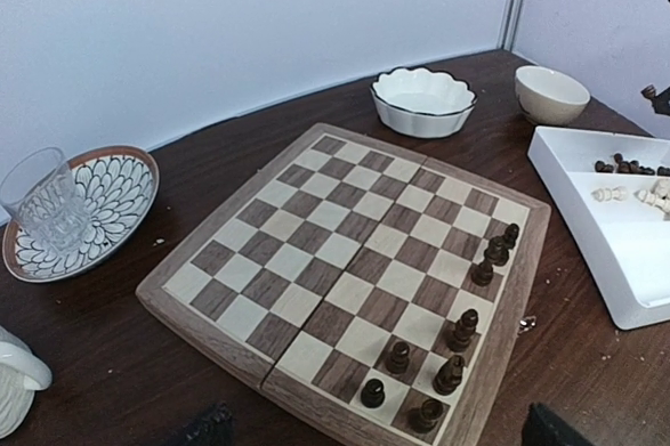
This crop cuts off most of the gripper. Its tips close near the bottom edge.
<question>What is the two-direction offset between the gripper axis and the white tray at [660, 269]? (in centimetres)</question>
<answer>right 31.2 centimetres, down 9.7 centimetres</answer>
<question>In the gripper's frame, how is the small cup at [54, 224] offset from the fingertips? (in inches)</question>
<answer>left 12.7 inches, down 1.1 inches, forward 7.9 inches</answer>
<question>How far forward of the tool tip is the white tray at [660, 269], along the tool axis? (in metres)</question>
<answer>0.236 metres</answer>
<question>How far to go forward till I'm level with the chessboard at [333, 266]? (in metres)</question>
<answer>0.205 metres</answer>
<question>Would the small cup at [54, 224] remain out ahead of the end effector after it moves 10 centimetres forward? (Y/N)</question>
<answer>Y</answer>
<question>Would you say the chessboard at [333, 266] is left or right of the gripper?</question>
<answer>left</answer>
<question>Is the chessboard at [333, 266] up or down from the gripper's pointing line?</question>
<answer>down</answer>
